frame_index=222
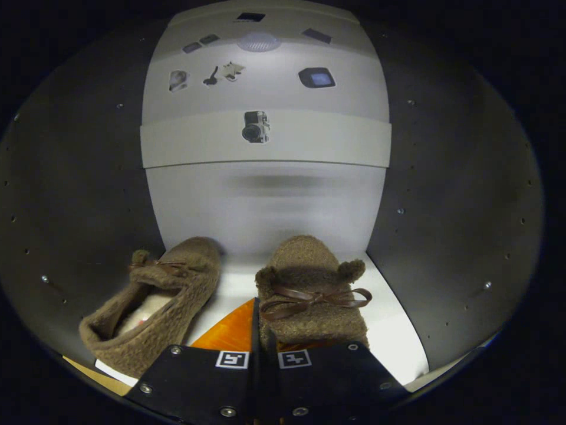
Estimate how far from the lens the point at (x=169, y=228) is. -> 24.3 centimetres
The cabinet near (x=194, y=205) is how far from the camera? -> 22.9 centimetres
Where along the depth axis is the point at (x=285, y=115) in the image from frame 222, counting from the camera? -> 19.2 centimetres
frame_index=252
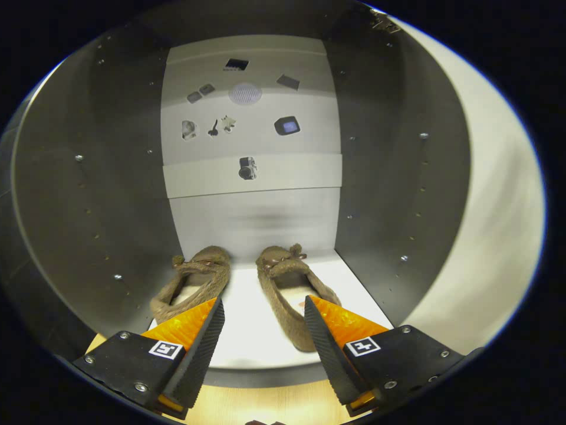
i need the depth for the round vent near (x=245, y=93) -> 27.0 centimetres
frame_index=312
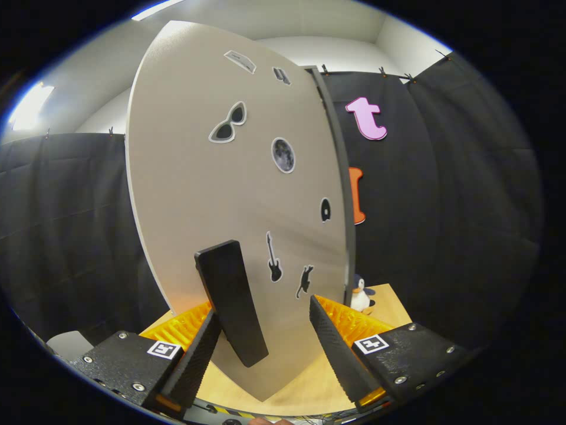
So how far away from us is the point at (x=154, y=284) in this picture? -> 87.1 centimetres
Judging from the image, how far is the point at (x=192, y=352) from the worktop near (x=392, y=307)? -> 79.2 centimetres
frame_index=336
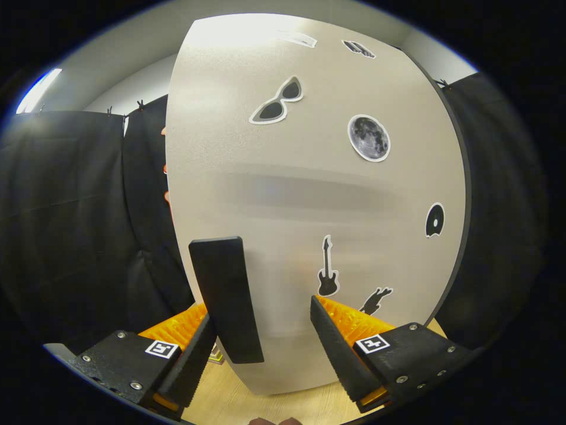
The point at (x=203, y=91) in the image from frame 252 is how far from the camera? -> 25.6 centimetres
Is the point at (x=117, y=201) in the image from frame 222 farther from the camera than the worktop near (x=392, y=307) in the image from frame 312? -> no
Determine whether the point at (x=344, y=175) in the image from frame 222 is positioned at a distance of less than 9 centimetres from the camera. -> no
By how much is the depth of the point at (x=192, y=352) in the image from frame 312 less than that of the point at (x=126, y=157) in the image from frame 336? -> 66.7 centimetres
